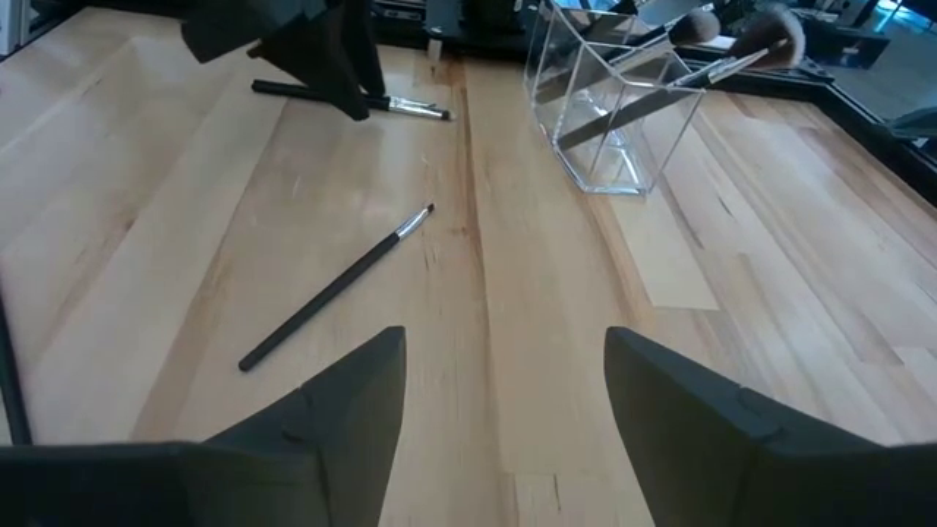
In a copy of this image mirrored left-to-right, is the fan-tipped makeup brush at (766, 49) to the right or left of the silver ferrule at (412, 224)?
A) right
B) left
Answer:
B
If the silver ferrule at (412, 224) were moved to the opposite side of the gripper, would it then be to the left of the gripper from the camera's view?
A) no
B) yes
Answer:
A
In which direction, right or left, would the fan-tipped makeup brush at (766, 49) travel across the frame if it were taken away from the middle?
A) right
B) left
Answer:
A
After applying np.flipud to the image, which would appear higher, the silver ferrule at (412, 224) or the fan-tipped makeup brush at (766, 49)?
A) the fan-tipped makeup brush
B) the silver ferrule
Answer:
B
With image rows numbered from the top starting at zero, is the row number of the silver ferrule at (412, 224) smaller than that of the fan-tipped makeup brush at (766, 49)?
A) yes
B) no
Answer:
B
